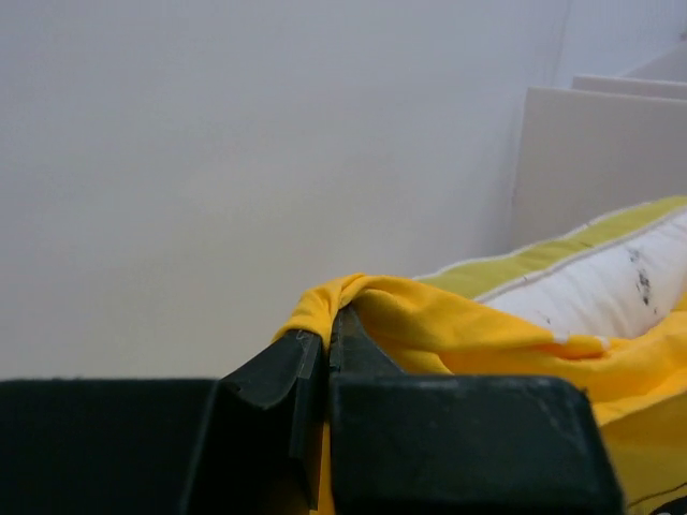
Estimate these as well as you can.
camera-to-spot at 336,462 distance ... 28 mm.
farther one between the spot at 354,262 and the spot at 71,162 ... The spot at 354,262.
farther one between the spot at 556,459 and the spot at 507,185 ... The spot at 507,185.
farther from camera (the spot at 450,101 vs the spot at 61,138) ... The spot at 450,101.
